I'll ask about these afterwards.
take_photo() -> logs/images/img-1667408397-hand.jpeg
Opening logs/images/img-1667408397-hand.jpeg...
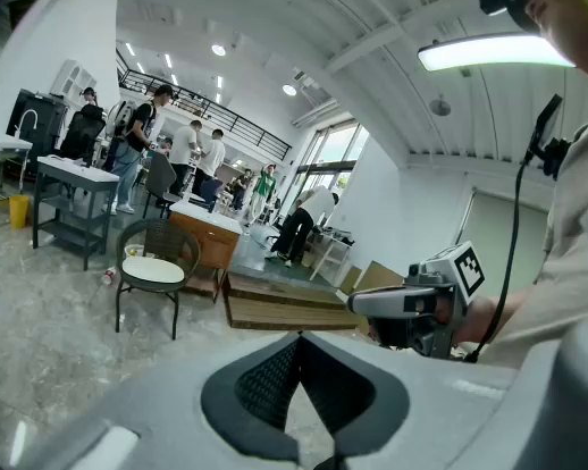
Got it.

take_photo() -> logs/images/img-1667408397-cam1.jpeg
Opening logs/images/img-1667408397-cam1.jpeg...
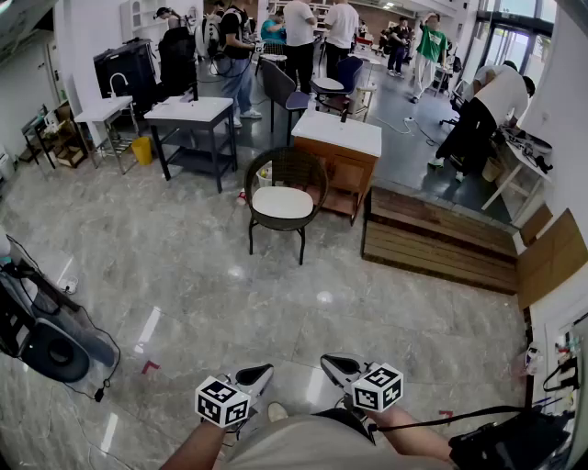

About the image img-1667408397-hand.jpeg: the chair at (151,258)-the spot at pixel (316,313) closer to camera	chair at (151,258)
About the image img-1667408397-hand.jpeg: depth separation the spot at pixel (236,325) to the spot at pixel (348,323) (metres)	0.76
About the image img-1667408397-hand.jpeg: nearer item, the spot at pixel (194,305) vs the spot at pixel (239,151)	spot at pixel (194,305)
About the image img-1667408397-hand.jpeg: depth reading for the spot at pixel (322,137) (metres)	6.22
